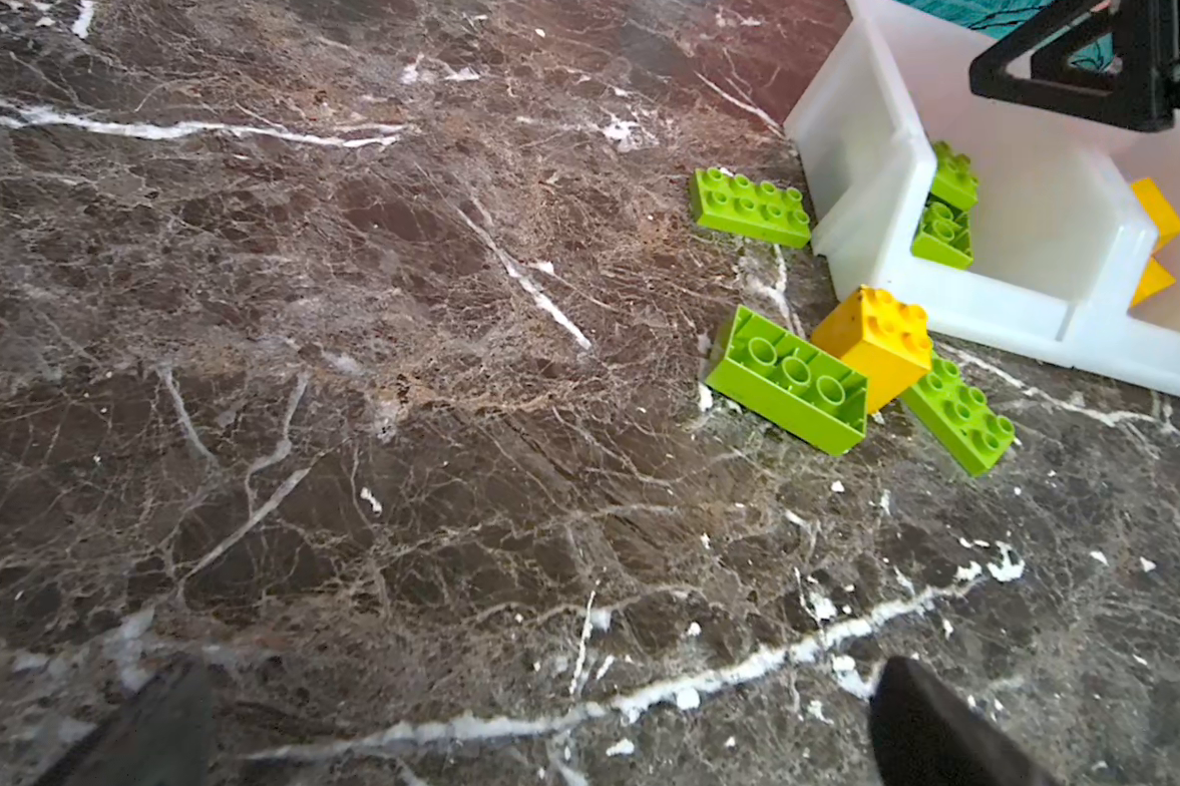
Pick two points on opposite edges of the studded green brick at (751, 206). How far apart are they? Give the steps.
Physical size ≈ 6.4 cm
Edge pixels: (692, 193), (809, 220)
Size in pixels = √((809 − 692)² + (220 − 193)²) = 120 px
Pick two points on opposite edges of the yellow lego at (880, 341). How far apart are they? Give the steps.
Physical size ≈ 4.1 cm
Edge pixels: (850, 366), (920, 308)
Size in pixels = √((920 − 850)² + (366 − 308)²) = 91 px
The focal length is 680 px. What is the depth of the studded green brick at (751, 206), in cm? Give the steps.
Depth = focal length × physical size ÷ size in pixels = 680 × 6.4 ÷ 120 = 36.3 cm
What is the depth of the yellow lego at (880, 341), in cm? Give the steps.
Depth = focal length × physical size ÷ size in pixels = 680 × 4.1 ÷ 91 = 30.6 cm
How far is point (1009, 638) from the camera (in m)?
0.266
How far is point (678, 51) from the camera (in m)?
0.444
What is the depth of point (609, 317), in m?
0.300
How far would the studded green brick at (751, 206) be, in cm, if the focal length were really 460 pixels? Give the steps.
Depth = focal length × physical size ÷ size in pixels = 460 × 6.4 ÷ 120 = 24.5 cm
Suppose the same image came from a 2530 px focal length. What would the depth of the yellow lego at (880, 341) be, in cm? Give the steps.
Depth = focal length × physical size ÷ size in pixels = 2530 × 4.1 ÷ 91 = 114.0 cm
